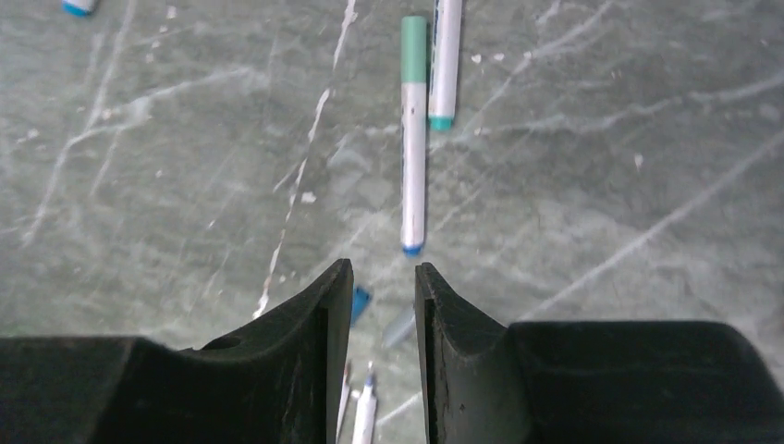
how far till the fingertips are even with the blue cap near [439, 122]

8.5 cm

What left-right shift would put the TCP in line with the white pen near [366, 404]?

left by 1.7 cm

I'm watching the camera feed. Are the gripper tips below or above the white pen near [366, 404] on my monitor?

above

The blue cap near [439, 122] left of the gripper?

no

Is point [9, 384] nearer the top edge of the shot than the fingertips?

no

